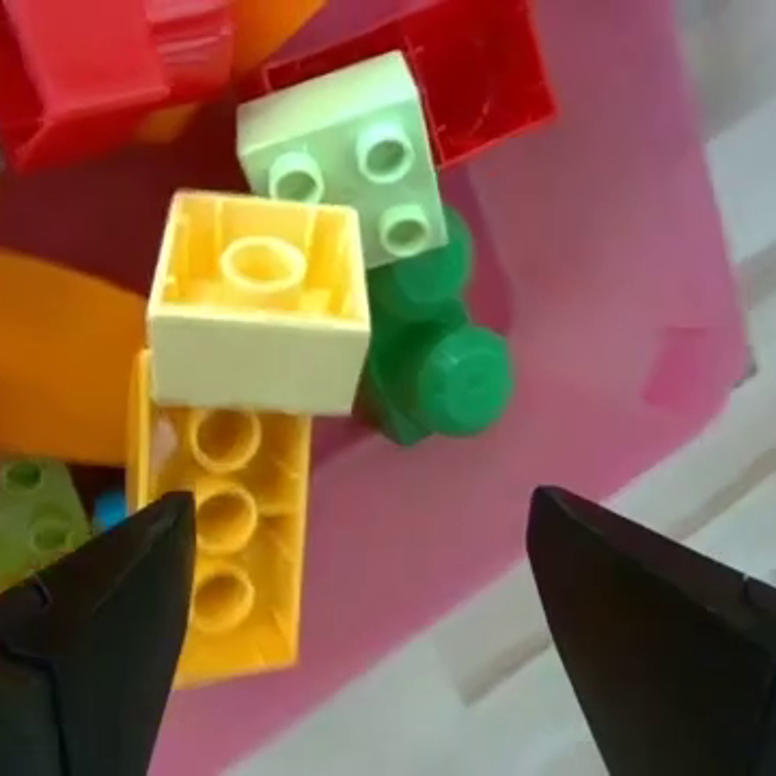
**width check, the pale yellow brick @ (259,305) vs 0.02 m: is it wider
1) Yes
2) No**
1) Yes

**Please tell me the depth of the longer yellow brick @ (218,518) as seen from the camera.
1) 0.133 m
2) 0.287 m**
1) 0.133 m

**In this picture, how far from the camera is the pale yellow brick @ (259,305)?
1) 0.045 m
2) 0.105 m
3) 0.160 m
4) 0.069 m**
2) 0.105 m

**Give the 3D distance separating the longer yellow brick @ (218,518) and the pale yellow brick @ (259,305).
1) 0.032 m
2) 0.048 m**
2) 0.048 m

